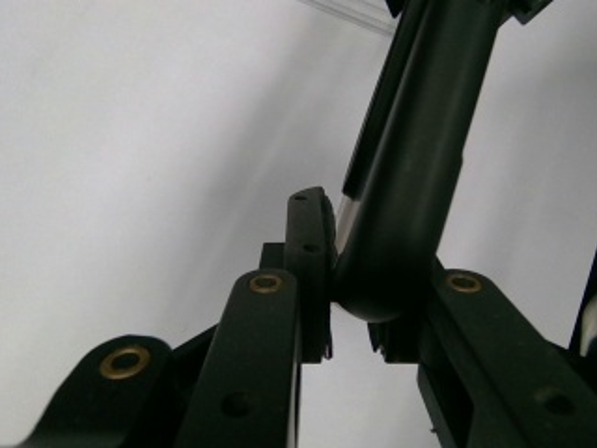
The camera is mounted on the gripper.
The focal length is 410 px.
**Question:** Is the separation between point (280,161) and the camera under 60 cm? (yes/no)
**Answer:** Yes.

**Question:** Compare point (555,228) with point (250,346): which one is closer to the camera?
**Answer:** Point (250,346).

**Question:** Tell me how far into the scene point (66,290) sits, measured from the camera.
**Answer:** 22.9 cm.

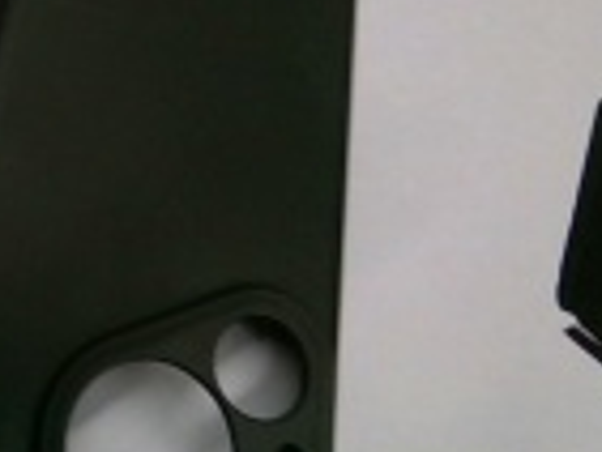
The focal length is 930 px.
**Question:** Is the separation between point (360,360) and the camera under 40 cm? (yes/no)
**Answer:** Yes.

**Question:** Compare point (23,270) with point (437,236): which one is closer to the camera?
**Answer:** Point (23,270).

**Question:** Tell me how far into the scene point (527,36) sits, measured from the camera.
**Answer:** 24.9 cm.

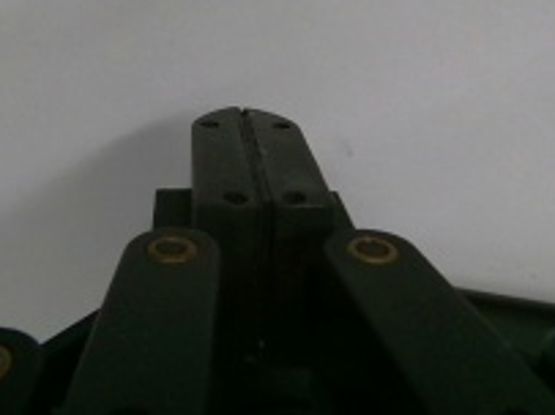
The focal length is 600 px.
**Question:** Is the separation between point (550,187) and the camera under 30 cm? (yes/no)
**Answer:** Yes.

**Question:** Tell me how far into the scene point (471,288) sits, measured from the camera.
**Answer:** 12.3 cm.

